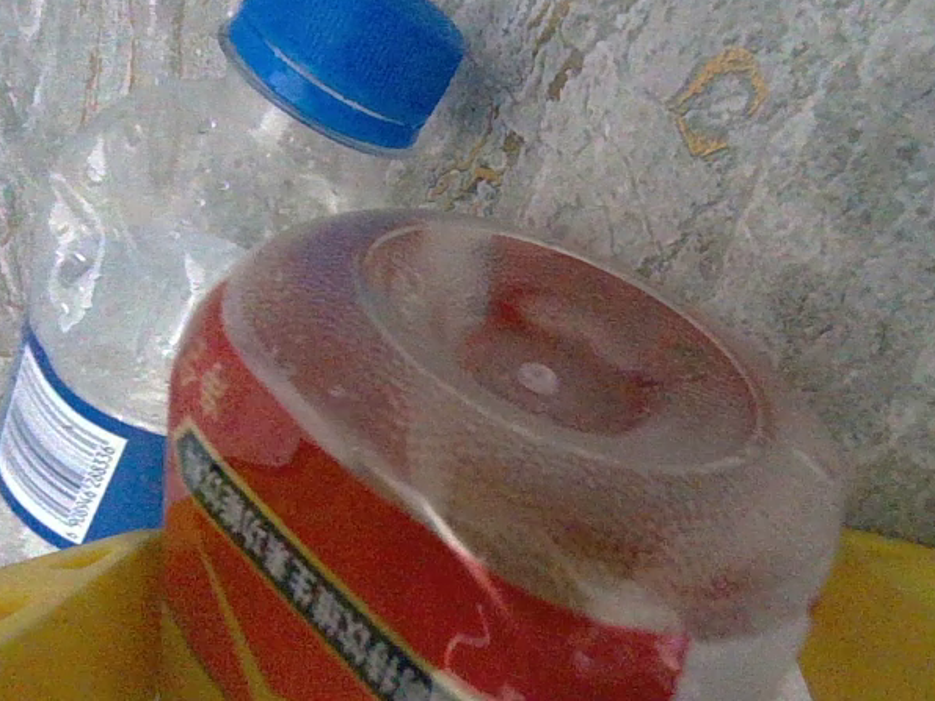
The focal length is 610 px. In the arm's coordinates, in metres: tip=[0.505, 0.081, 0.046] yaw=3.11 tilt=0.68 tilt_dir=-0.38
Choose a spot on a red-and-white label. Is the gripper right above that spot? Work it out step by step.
Red-and-white label: at (309, 590)
Spot straight below the gripper: (567, 489)
Gap right in the image ≈ 0.011 m, after correcting for the viewing angle (in raw pixels, the point is left of the landing spot)
Gap up in the image ≈ 0.023 m, after correcting for the viewing angle (in raw pixels, the point is below the landing spot)
Image right, in the arm's axes = (cos(yaw), sin(yaw)) = (cos(3.11), sin(3.11)) = (-1.000, 0.032)
Image up, in the arm's axes = (-sin(yaw), cos(yaw)) = (-0.032, -1.000)
Move = gap right × image right + gap up × image up = 0.011 × (-1.000, 0.032) + 0.023 × (-0.032, -1.000) = (-0.012, -0.023) m
Goal = tip + move = (0.505, 0.081) + (-0.012, -0.023) = (0.493, 0.058) m
Distance to move = √((-0.012)² + (-0.023)²) = 0.026 m
Lined up (within 0.02 m)? 0.026 ≥ 0.02, so no
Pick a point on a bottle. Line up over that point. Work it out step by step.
Bottle: at (118, 270)
Spot straight below the gripper: (567, 489)
Gap right in the image ≈ -0.046 m
Gap up in the image ≈ 0.045 m
Image right, in the arm's axes = (cos(yaw), sin(yaw)) = (cos(3.11), sin(3.11)) = (-1.000, 0.032)
Image up, in the arm's axes = (-sin(yaw), cos(yaw)) = (-0.032, -1.000)
Move = gap right × image right + gap up × image up = -0.046 × (-1.000, 0.032) + 0.045 × (-0.032, -1.000) = (0.045, -0.046) m
Goal = tip + move = (0.505, 0.081) + (0.045, -0.046) = (0.550, 0.035) m
Distance to move = √(0.045² + (-0.046)²) = 0.064 m
Lined up to begin with (within 0.02 m)? 0.064 ≥ 0.02, so no
